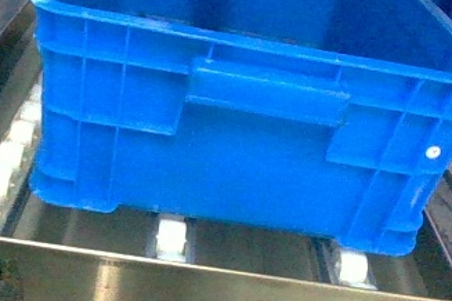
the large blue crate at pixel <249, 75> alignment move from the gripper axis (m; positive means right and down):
0.03, 0.07
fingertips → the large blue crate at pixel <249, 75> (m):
0.26
